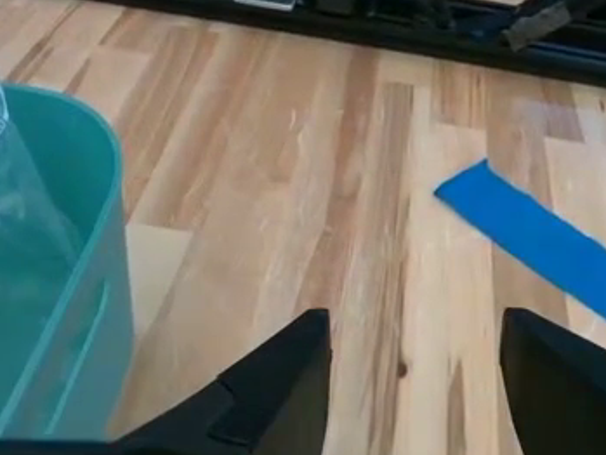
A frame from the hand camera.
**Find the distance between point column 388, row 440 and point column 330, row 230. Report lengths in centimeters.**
around 13.2 cm

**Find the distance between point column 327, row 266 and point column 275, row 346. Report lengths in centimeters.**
around 24.5 cm

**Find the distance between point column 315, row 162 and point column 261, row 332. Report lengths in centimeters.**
around 13.5 cm

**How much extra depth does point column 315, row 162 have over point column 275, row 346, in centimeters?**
around 30.0 cm

